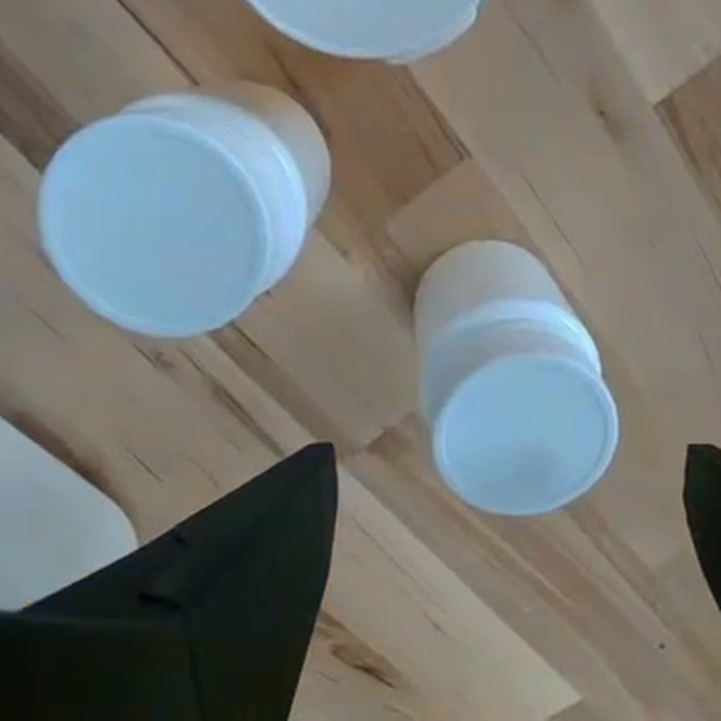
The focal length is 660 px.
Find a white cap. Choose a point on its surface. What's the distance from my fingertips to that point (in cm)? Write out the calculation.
Where the fingertips would meet: pixel (520, 469), depth ≈ 10.9 cm
White cap: pixel (390, 25), depth ≈ 10.2 cm
Forward = object depth − fingertip depth = 10.2 − 10.9 = -0.7 cm
Right of the fingertips ≈ -2.1 cm
Down from the fingertips ≈ -7.0 cm
Straight-line distance = √(forward² + right² + down²) = √((-0.7)² + (-2.1)² + (-7.0)²) = 7.3 cm
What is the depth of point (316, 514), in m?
0.093
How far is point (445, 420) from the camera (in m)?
0.128
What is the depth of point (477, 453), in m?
0.131
